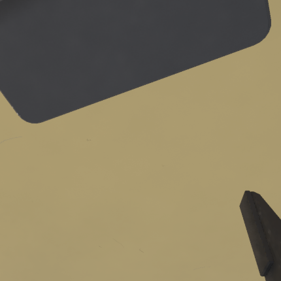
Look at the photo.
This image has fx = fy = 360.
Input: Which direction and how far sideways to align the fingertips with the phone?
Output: left: 1.0 cm
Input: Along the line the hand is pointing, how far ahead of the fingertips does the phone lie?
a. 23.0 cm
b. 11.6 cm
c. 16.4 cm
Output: b.
